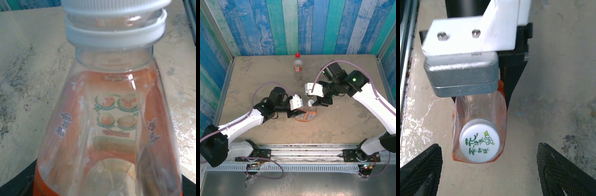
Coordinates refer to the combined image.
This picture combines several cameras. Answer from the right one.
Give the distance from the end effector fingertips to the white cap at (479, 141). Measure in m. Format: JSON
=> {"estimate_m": 0.018}
